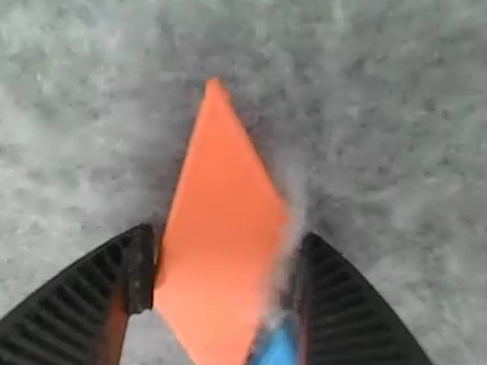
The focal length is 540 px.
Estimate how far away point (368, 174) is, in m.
0.119
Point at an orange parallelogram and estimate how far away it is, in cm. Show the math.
Position in the image: (222, 241)
Opposite edges: (166, 229), (278, 254)
Size in pixels = √((278 − 166)² + (254 − 229)²) = 115 px
Actual size ≈ 2.5 cm
Distance = focal length × actual size ÷ size in pixels = 540 × 2.5 ÷ 115 = 11.7 cm
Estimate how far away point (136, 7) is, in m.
0.111
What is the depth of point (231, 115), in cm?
11.2
